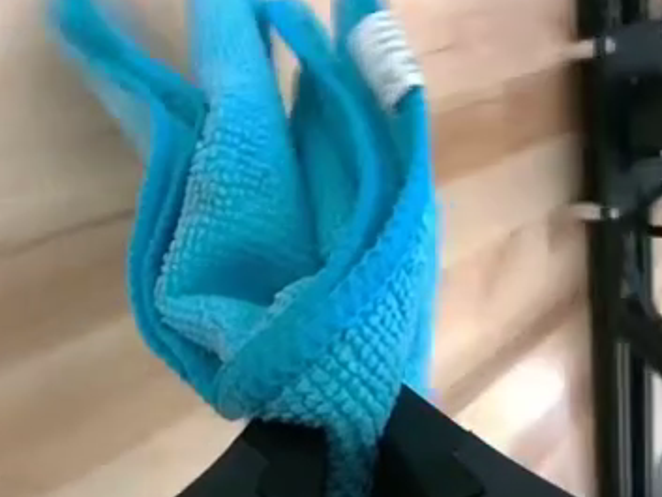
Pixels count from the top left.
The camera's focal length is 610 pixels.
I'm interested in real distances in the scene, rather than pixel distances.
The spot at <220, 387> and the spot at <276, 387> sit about 0.4 inches from each other.
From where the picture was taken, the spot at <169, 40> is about 7.9 inches away.
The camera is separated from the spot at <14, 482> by 6.7 inches.
